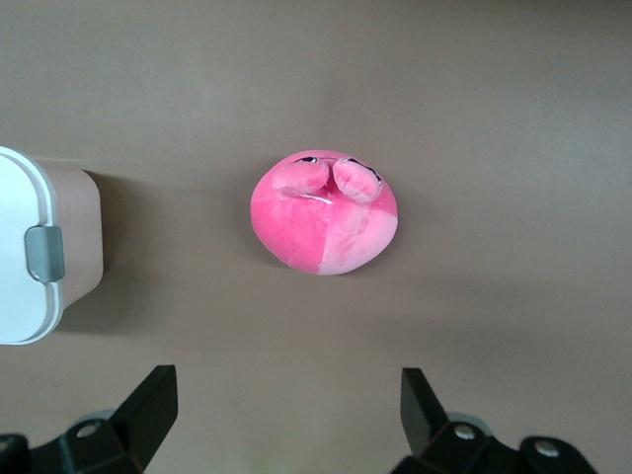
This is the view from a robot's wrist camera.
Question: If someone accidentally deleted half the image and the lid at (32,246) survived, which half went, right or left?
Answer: right

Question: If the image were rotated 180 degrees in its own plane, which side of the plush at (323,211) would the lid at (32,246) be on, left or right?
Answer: right

